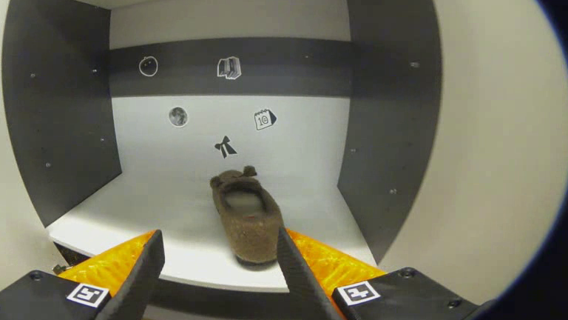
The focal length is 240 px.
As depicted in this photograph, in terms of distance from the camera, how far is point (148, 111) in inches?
16.10

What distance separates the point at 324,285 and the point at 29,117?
0.399 m

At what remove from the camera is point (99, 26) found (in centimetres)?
29.0

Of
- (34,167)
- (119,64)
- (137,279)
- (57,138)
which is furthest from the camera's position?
(119,64)

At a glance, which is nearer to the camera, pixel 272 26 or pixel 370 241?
pixel 370 241

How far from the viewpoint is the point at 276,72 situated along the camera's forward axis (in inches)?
15.99

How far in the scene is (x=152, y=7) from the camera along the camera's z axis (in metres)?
0.324

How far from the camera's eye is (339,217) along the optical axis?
1.302ft

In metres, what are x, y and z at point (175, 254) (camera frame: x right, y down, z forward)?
(-0.134, 0.148, 0.269)

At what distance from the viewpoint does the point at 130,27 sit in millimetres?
333

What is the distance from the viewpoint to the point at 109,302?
56mm

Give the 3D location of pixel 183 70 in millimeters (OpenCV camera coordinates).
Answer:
(-183, -192, 387)

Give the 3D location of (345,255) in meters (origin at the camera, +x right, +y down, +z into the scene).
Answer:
(0.037, 0.059, 0.118)

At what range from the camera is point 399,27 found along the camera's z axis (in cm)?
21.5

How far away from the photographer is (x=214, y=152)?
1.493ft

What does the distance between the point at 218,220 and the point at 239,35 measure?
0.374 m

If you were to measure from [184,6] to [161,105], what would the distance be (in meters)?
0.237

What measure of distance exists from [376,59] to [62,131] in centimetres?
51.6

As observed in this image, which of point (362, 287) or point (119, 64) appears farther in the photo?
point (119, 64)

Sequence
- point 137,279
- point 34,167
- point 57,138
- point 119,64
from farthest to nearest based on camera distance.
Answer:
point 119,64, point 57,138, point 34,167, point 137,279

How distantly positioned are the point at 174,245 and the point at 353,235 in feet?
0.869

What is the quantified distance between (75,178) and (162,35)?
0.357m

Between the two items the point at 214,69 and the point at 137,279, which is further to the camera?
the point at 214,69
